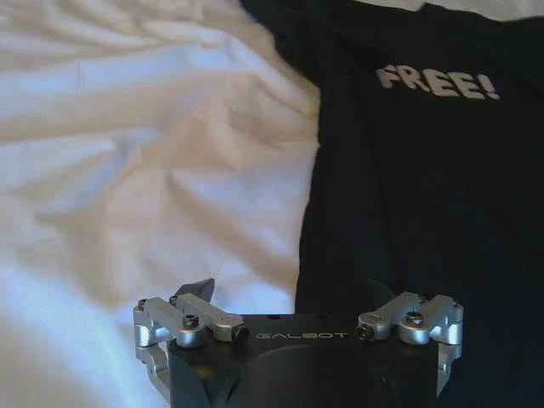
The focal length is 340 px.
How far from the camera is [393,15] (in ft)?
1.757

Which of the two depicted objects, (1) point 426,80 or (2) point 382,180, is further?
(1) point 426,80

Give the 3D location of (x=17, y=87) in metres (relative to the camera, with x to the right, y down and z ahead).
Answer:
(-0.244, -0.115, 0.316)

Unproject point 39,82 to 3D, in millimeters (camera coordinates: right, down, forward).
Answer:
(-228, -123, 322)

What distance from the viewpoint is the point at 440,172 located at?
0.319m

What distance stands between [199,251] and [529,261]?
0.884 feet

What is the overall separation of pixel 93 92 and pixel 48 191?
4.87 inches

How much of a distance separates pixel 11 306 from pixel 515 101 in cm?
55.4

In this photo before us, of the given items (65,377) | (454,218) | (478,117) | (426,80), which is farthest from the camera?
(426,80)

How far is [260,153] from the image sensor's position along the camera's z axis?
296 millimetres

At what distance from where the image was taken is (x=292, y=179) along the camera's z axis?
28.7 cm

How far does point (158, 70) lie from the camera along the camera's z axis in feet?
1.139

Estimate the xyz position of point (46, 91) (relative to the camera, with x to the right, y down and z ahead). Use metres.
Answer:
(-0.219, -0.113, 0.319)

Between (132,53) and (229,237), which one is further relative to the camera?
(132,53)

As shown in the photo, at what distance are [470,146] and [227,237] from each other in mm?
278

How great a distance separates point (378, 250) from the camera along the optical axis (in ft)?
0.834

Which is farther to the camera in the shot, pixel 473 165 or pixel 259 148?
pixel 473 165

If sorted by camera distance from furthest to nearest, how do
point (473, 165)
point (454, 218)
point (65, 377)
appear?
point (473, 165)
point (454, 218)
point (65, 377)

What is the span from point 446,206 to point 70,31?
1.452 feet

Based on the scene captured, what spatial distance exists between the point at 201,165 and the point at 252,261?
95 mm

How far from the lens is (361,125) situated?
1.066 feet

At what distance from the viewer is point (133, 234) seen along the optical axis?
24.0 centimetres

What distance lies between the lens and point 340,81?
0.363m
